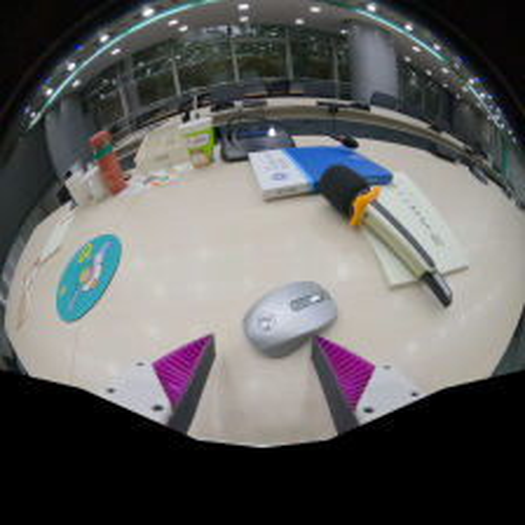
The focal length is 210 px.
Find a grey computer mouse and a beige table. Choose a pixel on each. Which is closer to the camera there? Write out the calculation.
Grey computer mouse: pixel (287, 315), depth: about 18.7 cm
Beige table: pixel (200, 258), depth: about 28.6 cm
Depths: 18.7 < 28.6
Closer to the camera: grey computer mouse
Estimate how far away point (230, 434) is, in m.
0.14
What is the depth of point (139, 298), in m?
0.25
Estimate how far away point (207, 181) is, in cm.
44.0
